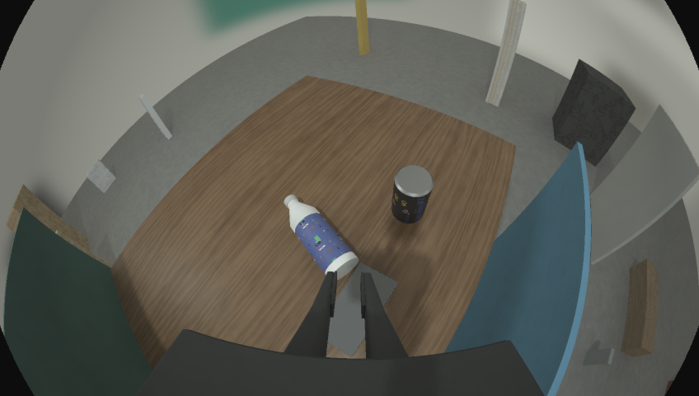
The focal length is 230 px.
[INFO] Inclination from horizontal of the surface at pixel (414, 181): 0 degrees
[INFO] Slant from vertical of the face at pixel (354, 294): 90 degrees
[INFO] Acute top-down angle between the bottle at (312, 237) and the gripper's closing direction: 50 degrees
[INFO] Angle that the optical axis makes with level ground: 56 degrees
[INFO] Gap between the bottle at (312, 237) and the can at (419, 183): 12 cm
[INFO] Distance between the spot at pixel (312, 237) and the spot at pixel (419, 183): 22 cm
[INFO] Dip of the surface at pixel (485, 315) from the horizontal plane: 90 degrees
